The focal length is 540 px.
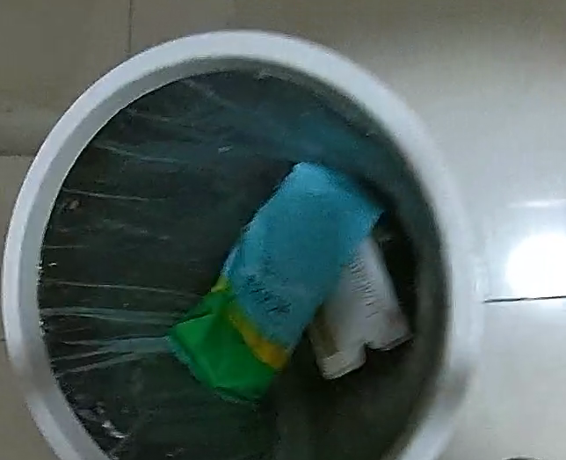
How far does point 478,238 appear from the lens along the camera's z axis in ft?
1.450

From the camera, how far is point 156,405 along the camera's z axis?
331 mm

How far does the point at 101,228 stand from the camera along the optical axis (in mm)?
320

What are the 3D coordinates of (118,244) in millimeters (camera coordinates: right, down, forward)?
(-106, 6, 336)

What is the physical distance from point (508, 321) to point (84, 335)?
0.338m

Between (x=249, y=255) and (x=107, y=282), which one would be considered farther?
(x=249, y=255)

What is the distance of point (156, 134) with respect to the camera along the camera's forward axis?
0.307 meters

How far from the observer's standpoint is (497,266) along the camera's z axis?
1.431 ft

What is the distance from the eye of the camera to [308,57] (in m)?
0.216

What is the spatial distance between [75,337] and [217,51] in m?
0.182

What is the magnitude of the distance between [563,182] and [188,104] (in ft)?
1.050

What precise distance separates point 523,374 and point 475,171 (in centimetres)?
18.3

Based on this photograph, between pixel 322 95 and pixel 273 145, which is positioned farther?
pixel 273 145

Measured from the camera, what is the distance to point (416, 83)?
464 mm

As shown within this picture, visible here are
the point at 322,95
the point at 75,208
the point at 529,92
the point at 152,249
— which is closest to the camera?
the point at 322,95

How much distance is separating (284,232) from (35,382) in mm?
194

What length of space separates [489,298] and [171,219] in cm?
26.9

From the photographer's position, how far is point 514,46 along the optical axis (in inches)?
17.30

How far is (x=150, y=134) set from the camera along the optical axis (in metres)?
0.304

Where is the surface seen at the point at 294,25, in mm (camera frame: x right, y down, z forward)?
(4, -199, 500)

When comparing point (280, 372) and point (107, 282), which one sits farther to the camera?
point (280, 372)

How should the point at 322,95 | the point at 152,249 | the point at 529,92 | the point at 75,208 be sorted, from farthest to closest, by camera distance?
1. the point at 529,92
2. the point at 152,249
3. the point at 75,208
4. the point at 322,95

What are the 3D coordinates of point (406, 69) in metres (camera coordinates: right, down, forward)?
(0.105, -0.148, 0.467)
